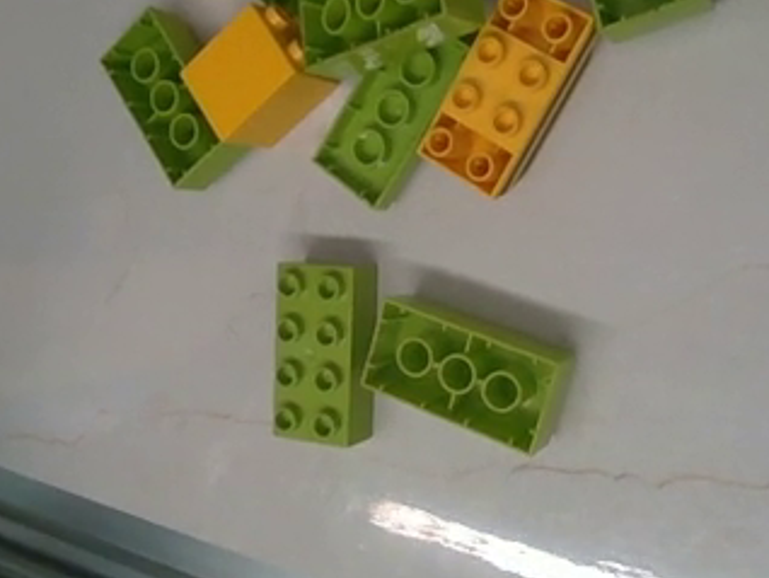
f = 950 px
**Give your best guess for how wide the orange-yellow brick at (250,85) is.
1. 13.4 centimetres
2. 7.5 centimetres
3. 4.2 centimetres
4. 2.4 centimetres**
3

**So how far away from us is the orange-yellow brick at (250,85) in this picture?
1. 32.8 centimetres
2. 68.9 centimetres
3. 15.6 centimetres
4. 7.4 centimetres**
1

